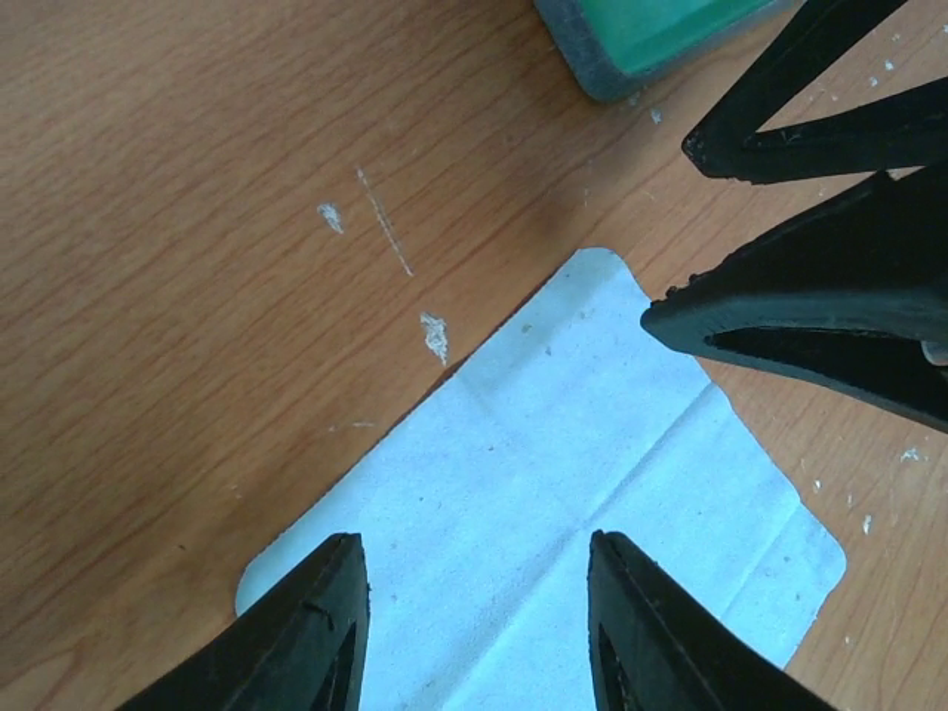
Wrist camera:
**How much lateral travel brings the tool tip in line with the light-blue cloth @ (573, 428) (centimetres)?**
right: 2.6 cm

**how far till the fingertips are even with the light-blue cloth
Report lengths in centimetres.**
approximately 6.4 cm

